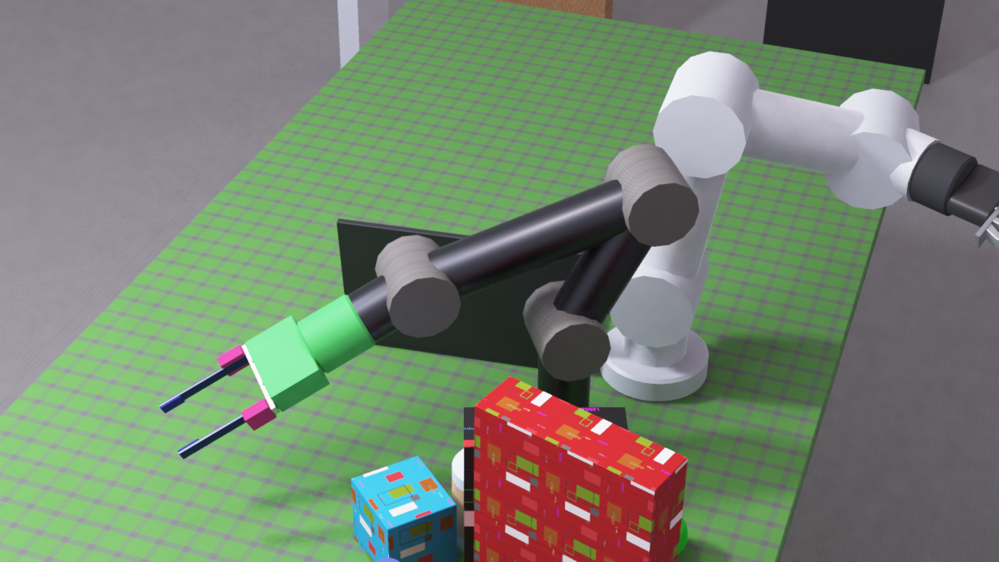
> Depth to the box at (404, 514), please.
Approximately 1.66 m
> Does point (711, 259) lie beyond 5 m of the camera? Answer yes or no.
No
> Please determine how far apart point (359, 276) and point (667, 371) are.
Approximately 0.40 m
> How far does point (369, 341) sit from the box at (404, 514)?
Approximately 0.19 m
